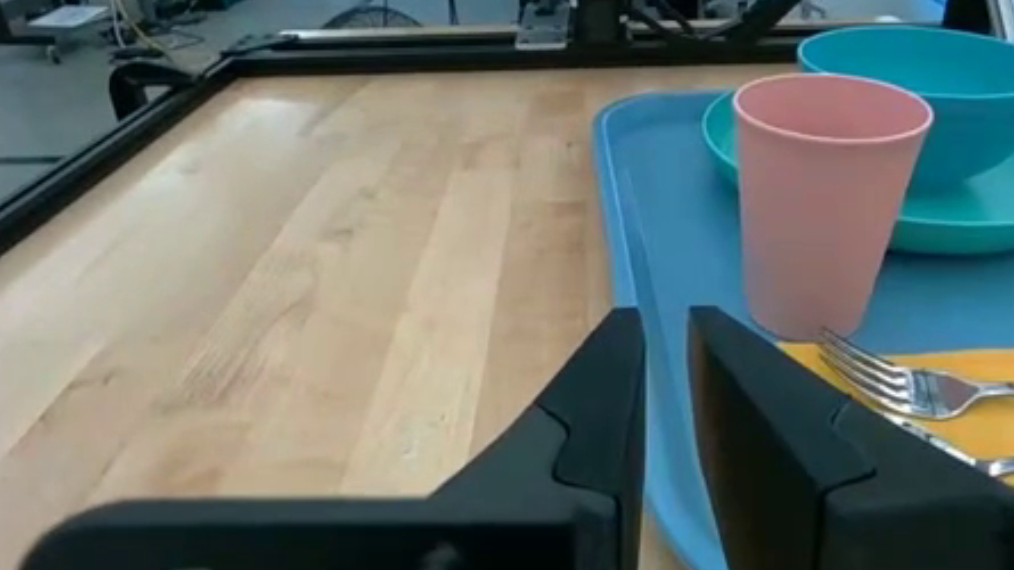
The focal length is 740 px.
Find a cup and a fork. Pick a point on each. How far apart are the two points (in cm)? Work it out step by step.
Cup: at (819, 265), depth ≈ 33.0 cm
Fork: at (919, 391), depth ≈ 30.9 cm
Gap across the image ≈ 6.3 cm
Depth gap = 33.0 - 30.9 = 2.1 cm
Distance = sqrt(gap across the image^2 + depth gap^2) = sqrt(6.3^2 + 2.1^2) = 6.6 cm
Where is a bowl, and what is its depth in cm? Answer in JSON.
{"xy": [944, 69], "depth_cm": 50.5}
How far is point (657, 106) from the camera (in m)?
0.605
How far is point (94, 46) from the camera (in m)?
4.196
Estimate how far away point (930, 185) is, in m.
0.462
